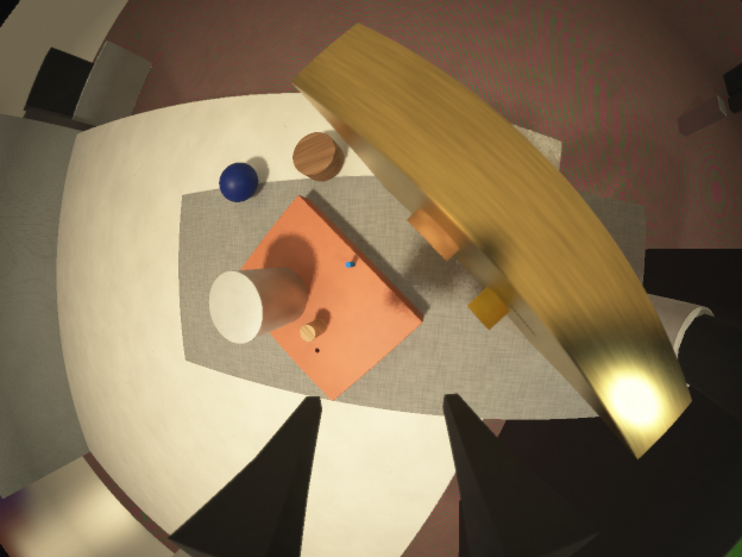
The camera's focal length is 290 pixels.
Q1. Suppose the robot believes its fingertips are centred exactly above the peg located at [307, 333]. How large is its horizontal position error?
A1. 7 centimetres

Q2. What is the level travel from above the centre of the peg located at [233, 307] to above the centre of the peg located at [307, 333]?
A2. 4 centimetres

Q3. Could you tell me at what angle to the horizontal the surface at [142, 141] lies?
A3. 0 deg

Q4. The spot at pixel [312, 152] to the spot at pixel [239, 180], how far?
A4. 7 centimetres

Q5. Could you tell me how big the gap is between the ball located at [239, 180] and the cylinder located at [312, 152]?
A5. 4 centimetres

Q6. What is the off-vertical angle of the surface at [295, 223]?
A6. 90 deg

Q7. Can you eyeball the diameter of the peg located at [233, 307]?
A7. 5 centimetres

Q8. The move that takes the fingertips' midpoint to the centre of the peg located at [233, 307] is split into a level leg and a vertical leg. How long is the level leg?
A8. 11 centimetres

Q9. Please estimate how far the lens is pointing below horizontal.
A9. 76 deg

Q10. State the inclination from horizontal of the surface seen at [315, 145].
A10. 0 deg

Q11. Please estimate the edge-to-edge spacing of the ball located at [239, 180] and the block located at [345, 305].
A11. 5 centimetres

